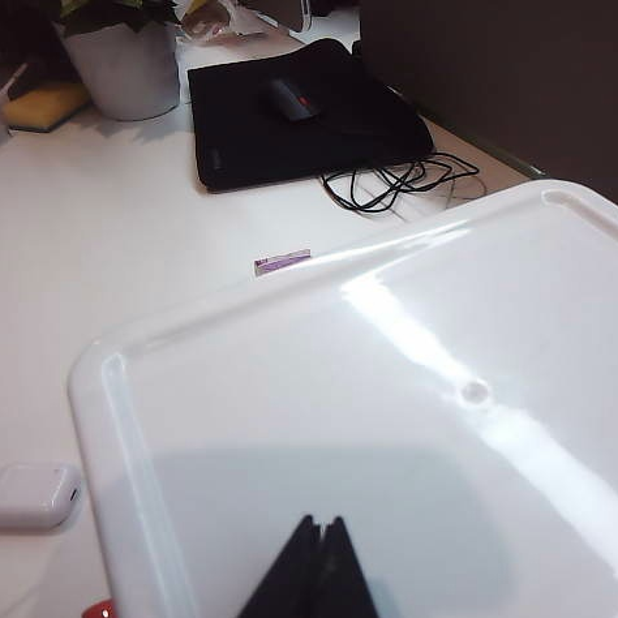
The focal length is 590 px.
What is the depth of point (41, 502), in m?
0.378
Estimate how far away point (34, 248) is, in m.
0.623
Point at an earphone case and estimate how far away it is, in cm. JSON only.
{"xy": [30, 497], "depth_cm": 38.2}
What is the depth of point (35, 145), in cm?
80.2
